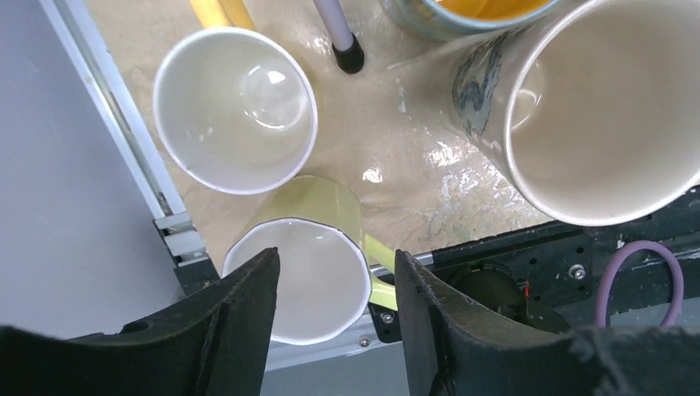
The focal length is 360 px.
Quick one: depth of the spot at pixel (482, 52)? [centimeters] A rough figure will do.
approximately 19 centimeters

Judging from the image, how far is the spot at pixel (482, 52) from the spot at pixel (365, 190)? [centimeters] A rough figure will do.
approximately 14 centimeters

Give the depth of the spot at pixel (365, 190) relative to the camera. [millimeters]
approximately 296 millimeters

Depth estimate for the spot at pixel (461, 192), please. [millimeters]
approximately 296 millimeters

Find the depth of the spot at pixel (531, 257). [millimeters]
approximately 308 millimeters

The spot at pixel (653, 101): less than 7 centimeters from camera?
no

